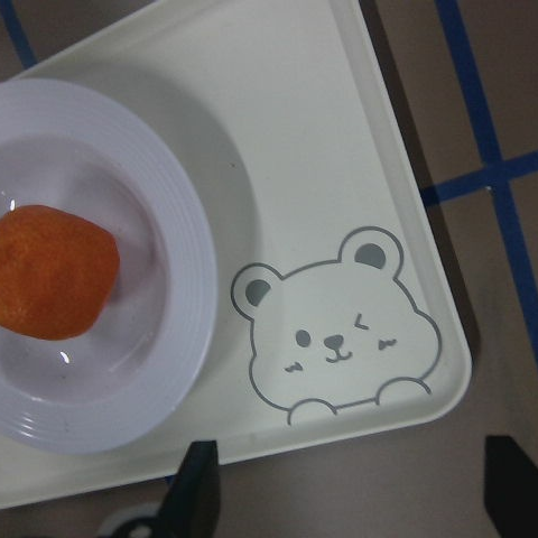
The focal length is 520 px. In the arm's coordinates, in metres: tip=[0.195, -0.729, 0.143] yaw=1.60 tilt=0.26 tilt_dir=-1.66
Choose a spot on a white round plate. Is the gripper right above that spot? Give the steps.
White round plate: pixel (33, 140)
Going straight down, the gripper lands at: (394, 352)
Offset right in the image: about -0.196 m
Offset up in the image: about 0.123 m
Image right, in the arm's axes = (cos(yaw), sin(yaw)) = (cos(1.60), sin(1.60)) = (-0.029, 1.000)
Image up, in the arm's axes = (-sin(yaw), cos(yaw)) = (-1.000, -0.029)
Move = offset right * image right + offset up * image up = -0.196 * (-0.029, 1.000) + 0.123 * (-1.000, -0.029) = (-0.117, -0.200) m
Target = tip + move = (0.195, -0.729) + (-0.117, -0.200) = (0.078, -0.929) m
Distance to move = sqrt((-0.117)^2 + (-0.200)^2) = 0.232 m
Lined up (within 0.02 m)? 0.232 >= 0.02, so no
